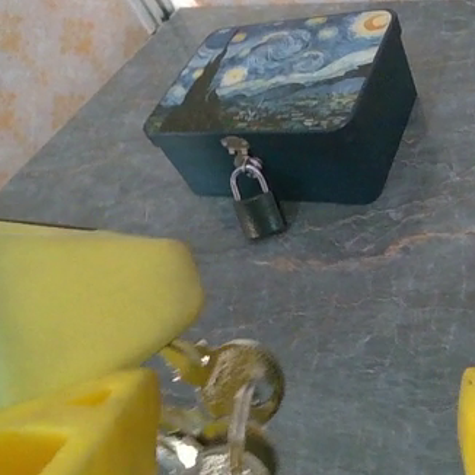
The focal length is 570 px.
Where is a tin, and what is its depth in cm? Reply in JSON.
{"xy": [290, 99], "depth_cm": 38.1}
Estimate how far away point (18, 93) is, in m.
0.681
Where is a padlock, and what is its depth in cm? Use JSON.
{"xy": [257, 206], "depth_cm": 39.7}
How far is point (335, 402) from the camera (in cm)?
30.6
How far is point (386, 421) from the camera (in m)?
0.290
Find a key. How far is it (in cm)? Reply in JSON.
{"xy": [238, 383], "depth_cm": 11.1}
